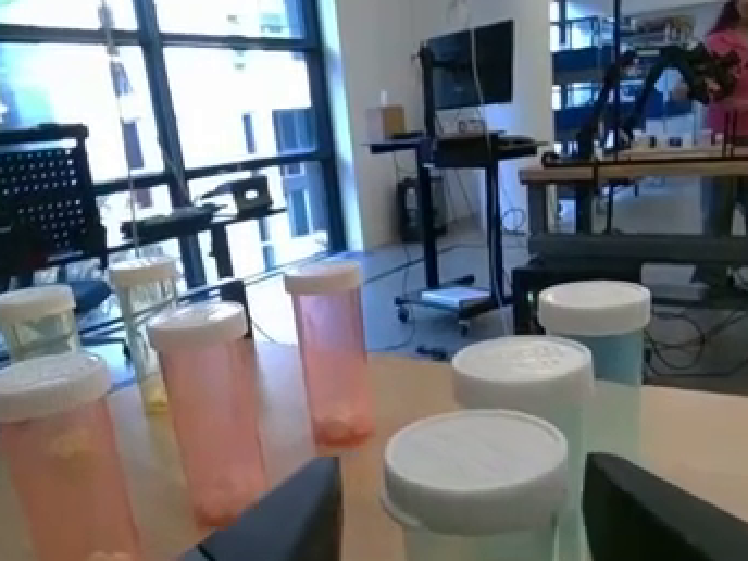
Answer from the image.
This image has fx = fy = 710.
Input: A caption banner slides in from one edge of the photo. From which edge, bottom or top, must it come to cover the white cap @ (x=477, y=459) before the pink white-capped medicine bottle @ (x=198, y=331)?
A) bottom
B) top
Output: A
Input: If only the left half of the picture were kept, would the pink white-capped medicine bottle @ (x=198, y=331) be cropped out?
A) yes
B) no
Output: B
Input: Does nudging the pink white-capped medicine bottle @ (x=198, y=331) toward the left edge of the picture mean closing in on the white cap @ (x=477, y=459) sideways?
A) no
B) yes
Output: A
